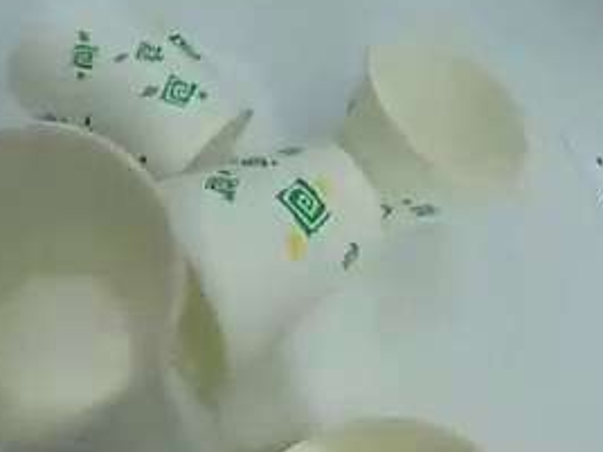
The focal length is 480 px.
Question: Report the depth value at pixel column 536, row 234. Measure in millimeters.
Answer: About 278 millimeters from the camera.

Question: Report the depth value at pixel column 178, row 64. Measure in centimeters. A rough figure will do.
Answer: Looks like 16 centimeters.

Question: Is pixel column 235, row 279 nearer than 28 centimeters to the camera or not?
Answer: yes

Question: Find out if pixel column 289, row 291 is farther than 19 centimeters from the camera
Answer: no

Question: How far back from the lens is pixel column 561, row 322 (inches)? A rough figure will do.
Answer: It's about 10 inches away.

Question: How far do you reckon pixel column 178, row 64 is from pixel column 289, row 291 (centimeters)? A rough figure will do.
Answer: Around 9 centimeters, point to point.

